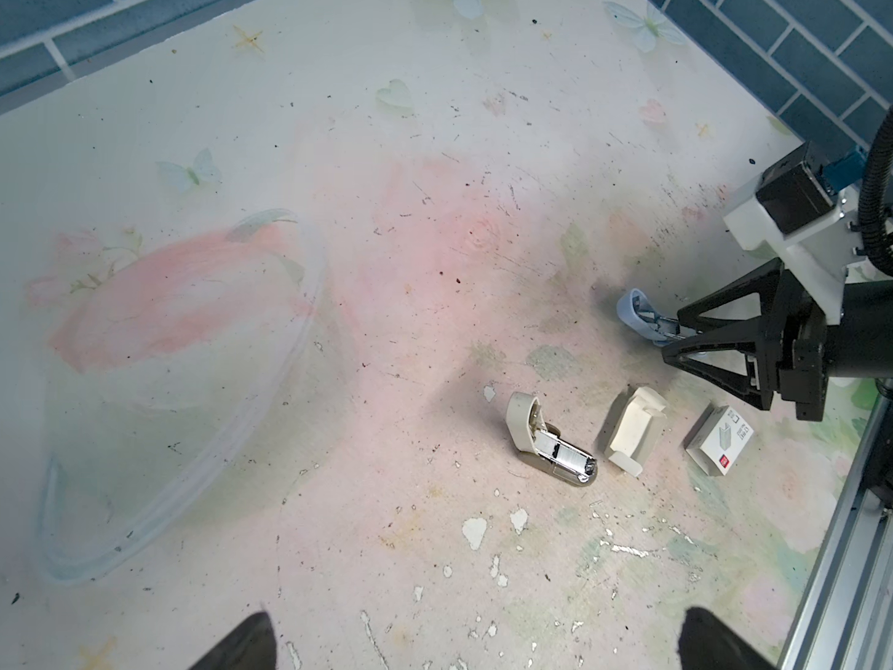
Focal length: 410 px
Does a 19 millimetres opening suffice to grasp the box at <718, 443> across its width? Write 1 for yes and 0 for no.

0

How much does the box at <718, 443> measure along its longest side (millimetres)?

57 millimetres

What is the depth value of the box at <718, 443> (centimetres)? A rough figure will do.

35 centimetres

